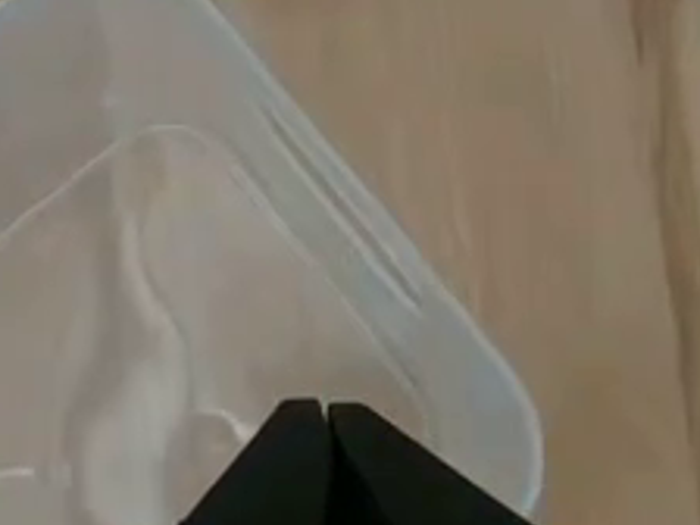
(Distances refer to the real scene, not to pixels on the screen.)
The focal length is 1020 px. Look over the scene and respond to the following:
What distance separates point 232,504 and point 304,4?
0.709ft

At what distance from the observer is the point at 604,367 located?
0.264 meters

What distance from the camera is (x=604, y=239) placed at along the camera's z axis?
0.268 meters

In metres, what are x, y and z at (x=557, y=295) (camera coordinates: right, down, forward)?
(0.052, 0.008, 0.266)

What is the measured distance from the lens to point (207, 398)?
262 millimetres

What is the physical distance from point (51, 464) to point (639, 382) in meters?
0.152

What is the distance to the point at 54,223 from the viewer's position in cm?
26.8

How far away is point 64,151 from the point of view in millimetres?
271

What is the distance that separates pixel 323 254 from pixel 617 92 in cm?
8.7

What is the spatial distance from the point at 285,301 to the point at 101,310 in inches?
1.94

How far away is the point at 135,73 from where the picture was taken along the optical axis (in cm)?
27.4

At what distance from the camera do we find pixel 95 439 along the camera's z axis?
261mm

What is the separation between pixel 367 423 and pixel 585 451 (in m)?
0.172

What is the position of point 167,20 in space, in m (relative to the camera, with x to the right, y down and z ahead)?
(-0.051, -0.067, 0.276)

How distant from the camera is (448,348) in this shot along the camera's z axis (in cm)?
26.4

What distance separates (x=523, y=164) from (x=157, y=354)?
0.108m

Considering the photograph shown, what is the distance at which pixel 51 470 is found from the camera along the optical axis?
0.852ft

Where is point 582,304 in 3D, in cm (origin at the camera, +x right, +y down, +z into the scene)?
(5.8, 1.1, 26.6)
